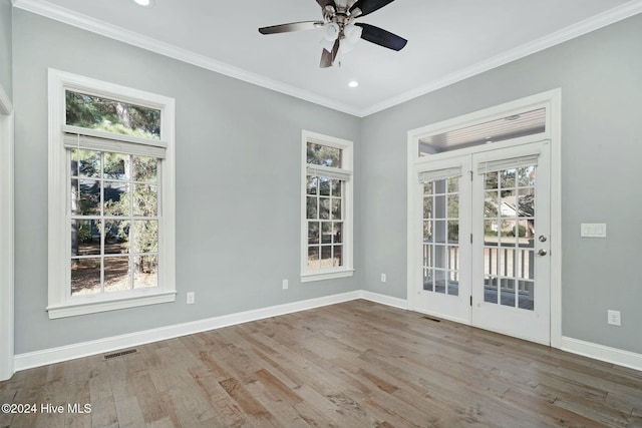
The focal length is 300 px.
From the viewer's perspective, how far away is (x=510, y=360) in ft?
9.14

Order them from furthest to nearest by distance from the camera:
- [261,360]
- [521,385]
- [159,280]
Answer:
[159,280], [261,360], [521,385]

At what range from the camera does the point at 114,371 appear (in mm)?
2564

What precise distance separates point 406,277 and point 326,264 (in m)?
1.23

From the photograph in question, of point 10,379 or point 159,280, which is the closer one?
point 10,379

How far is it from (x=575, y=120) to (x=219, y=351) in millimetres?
4170

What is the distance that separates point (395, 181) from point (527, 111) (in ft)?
6.06

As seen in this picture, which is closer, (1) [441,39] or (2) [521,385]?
(2) [521,385]

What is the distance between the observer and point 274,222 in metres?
4.16

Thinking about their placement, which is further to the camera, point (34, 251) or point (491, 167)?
point (491, 167)

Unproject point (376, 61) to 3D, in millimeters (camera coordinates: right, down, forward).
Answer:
(657, -1800, 3588)

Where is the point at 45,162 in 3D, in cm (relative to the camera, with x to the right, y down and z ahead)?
(-245, -45, 270)

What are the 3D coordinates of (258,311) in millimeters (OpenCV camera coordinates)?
(-816, 1267, 3957)

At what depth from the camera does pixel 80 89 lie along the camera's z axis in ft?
9.59

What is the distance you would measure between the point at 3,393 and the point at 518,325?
4597 millimetres

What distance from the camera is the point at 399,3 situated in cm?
263

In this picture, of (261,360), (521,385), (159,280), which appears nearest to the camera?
(521,385)

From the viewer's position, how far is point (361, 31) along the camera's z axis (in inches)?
90.0

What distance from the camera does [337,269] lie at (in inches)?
192

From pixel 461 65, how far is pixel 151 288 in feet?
14.5

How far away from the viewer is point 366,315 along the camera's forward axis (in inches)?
164

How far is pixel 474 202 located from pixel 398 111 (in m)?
1.83

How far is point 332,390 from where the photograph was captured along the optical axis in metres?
2.29
